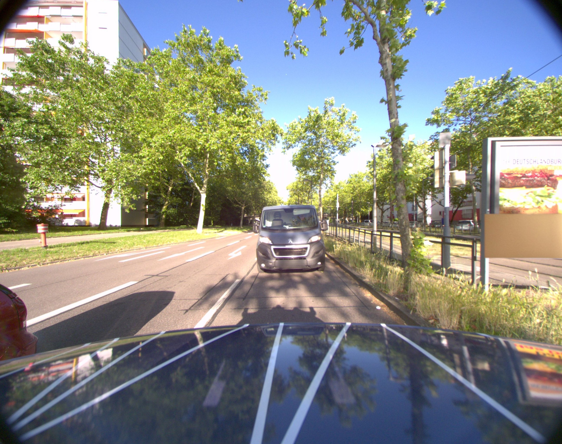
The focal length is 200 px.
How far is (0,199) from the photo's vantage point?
42.6ft

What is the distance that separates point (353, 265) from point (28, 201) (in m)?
22.3

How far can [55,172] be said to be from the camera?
13.9 meters

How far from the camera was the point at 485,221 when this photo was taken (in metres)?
3.24

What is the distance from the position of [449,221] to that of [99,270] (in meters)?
12.0

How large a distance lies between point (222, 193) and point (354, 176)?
30.0 m

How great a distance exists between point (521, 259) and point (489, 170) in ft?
4.98

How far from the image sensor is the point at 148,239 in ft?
51.2

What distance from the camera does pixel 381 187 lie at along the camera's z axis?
1266 inches

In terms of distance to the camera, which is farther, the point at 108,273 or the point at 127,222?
the point at 127,222

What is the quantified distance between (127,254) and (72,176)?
31.8ft

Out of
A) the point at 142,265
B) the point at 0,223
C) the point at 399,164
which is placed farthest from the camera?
the point at 0,223

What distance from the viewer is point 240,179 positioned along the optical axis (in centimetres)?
2672

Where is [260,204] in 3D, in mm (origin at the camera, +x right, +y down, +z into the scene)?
(-5969, -5364, 53351)

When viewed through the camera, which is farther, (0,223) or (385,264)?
(0,223)

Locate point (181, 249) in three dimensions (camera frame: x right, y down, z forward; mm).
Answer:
(-6856, 1708, 13430)

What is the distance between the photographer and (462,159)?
20.3 m

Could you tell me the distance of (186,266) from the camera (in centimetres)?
826

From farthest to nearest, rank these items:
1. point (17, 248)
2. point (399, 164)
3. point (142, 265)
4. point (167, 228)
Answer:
point (167, 228) → point (17, 248) → point (142, 265) → point (399, 164)

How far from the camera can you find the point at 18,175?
14.4 metres

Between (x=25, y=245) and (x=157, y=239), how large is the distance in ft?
22.0

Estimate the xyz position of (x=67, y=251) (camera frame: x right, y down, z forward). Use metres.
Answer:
(-11.06, 1.42, 10.16)

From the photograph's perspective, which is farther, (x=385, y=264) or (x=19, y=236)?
(x=19, y=236)
